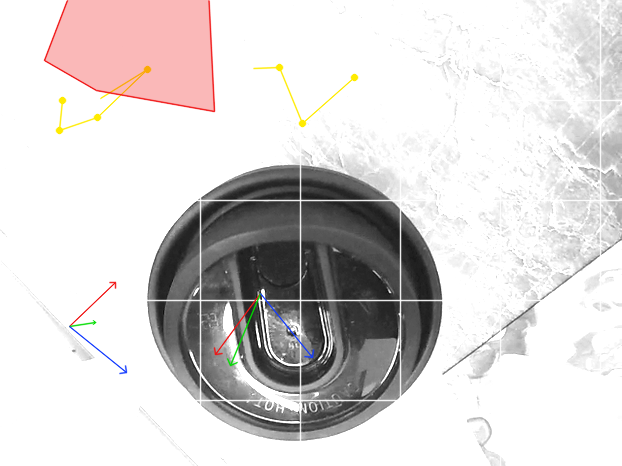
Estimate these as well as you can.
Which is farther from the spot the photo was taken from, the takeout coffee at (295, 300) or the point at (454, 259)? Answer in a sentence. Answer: In terms of distance to the camera, between the takeout coffee at (295, 300) and the point at (454, 259) the larger belongs to the point at (454, 259).
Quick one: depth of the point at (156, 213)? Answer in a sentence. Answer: The camera is separated from the point at (156, 213) by 20.1 cm.
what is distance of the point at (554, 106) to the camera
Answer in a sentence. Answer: As far as I can tell, the point at (554, 106) is 19.0 cm from the camera.
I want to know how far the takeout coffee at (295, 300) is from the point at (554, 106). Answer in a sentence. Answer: A straight line from the takeout coffee at (295, 300) to the point at (554, 106) would be 17.2 cm long.
